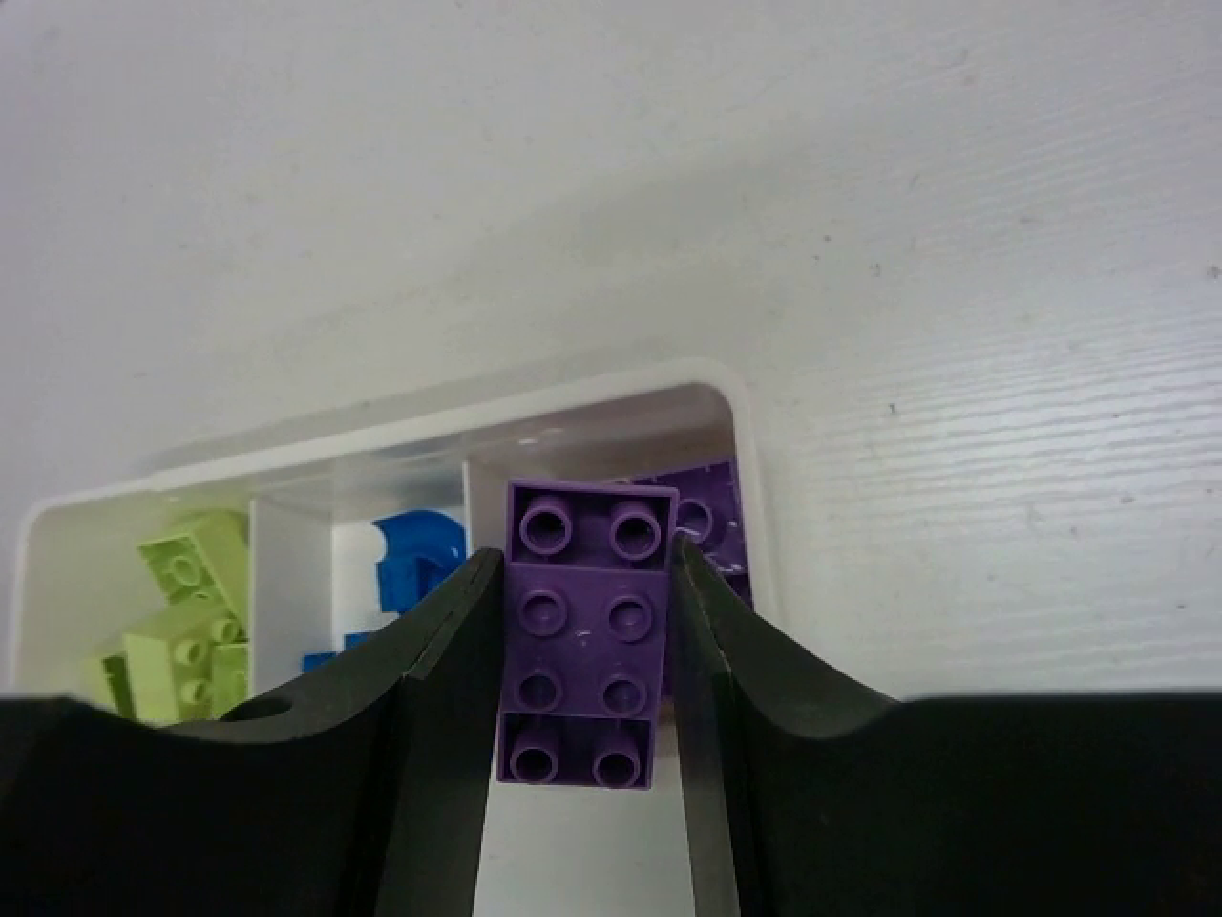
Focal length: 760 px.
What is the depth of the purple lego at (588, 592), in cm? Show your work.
Actual span ≈ 5.9 cm
Endpoints: (579, 784), (593, 487)
Span in the image = √((593 − 579)² + (784 − 487)²) = 297 px
Depth = focal length × actual span / span in the image = 760 × 5.9 / 297 = 15.1 cm
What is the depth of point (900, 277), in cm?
22.8
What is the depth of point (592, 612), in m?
0.142
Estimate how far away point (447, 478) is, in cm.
24.6
